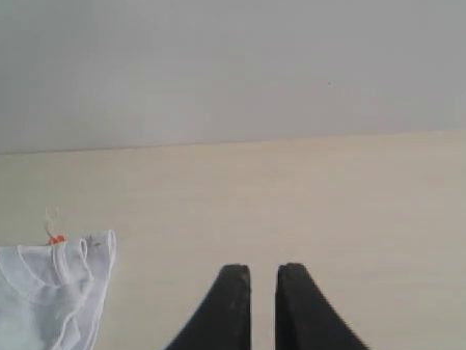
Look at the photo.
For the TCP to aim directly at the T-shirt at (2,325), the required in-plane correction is 20.8 cm left and 20.0 cm down.
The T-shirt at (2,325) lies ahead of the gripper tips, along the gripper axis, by 25.0 cm.
